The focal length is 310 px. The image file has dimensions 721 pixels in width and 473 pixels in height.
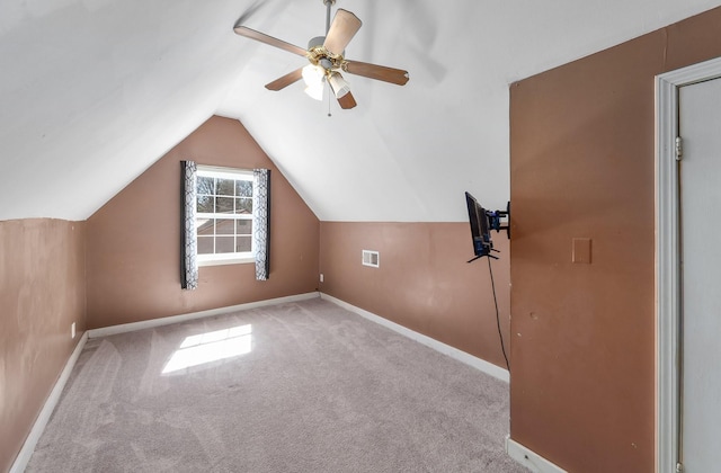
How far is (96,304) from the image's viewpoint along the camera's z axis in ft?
11.6

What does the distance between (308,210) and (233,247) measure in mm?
1299

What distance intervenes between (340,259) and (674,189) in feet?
12.7

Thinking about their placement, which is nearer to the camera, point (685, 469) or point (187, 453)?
point (685, 469)

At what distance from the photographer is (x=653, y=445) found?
132cm

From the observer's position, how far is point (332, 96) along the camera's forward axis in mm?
2752

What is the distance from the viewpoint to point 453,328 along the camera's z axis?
308 cm

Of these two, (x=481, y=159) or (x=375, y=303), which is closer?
(x=481, y=159)

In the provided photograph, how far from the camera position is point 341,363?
2.90 metres

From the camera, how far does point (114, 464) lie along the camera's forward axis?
1.69 metres

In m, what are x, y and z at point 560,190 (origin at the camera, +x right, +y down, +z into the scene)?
(1.02, -0.23, 1.58)

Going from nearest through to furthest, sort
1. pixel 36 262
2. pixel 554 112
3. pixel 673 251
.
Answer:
1. pixel 673 251
2. pixel 554 112
3. pixel 36 262

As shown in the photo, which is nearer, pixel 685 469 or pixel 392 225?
pixel 685 469

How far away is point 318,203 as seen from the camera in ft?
15.6

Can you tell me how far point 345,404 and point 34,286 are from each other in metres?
2.15

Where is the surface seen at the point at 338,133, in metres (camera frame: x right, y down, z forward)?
(-0.22, -1.03, 3.09)

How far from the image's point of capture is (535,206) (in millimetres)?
1682

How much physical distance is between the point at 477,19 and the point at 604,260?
53.8 inches

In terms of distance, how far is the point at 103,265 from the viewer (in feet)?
11.8

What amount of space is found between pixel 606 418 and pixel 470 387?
1.15m

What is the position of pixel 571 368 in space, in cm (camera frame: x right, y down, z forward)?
(106, 67, 156)

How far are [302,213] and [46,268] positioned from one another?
320cm

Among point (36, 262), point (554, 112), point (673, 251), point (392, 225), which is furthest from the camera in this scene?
point (392, 225)
